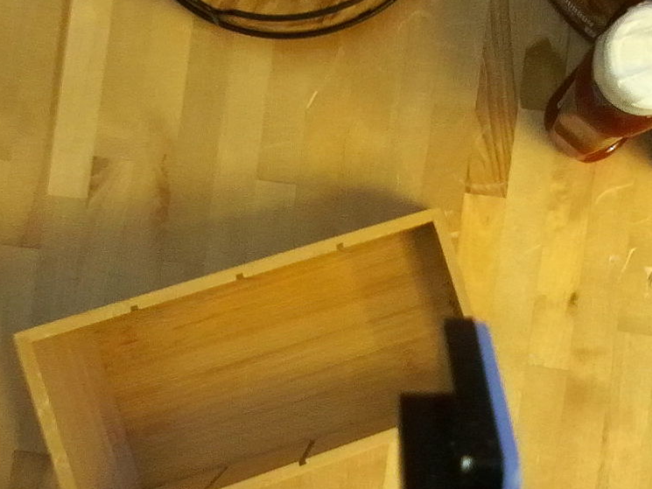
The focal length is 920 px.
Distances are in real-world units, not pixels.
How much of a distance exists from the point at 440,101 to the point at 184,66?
0.17 meters

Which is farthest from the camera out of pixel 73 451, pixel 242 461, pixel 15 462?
pixel 15 462

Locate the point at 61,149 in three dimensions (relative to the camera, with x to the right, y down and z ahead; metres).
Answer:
(-0.179, -0.064, 0.639)

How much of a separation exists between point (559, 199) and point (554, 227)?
0.02 metres

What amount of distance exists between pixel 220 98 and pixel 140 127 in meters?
0.06

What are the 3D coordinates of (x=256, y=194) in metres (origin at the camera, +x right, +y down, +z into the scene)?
(-0.046, -0.033, 0.627)

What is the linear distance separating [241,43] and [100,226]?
6.19 inches

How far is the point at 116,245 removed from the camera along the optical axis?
0.63 meters

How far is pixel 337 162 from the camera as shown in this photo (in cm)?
62.3

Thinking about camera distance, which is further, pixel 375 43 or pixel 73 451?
pixel 375 43

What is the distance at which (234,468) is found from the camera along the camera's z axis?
58.1 cm

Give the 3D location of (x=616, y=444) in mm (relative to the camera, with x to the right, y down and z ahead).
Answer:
(194, 134, 599)

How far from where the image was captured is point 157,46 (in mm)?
636

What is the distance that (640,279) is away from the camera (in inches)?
23.71

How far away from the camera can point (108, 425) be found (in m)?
0.59

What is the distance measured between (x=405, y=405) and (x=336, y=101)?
505 mm

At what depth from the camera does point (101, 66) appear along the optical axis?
639 mm

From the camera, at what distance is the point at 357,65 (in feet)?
2.05

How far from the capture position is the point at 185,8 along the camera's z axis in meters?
0.64

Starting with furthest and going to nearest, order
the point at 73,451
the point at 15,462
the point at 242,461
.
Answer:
the point at 15,462, the point at 242,461, the point at 73,451

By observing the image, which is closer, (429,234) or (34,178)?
(429,234)

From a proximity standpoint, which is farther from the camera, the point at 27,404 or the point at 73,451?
the point at 27,404

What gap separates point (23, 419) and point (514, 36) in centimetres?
42.2
